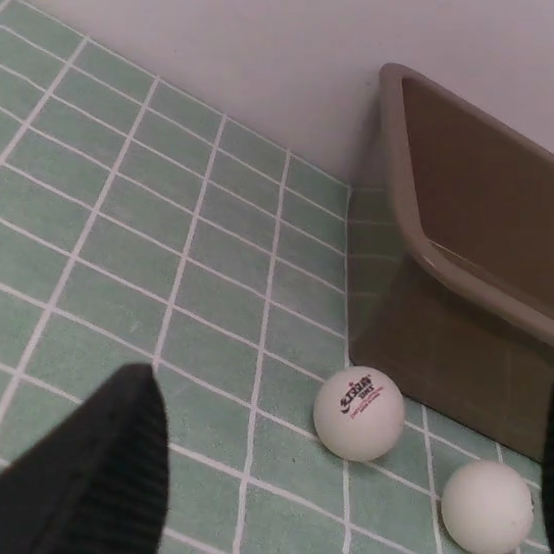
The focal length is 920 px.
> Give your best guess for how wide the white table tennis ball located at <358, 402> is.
~3.8 centimetres
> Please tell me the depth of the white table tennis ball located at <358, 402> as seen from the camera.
~38.3 centimetres
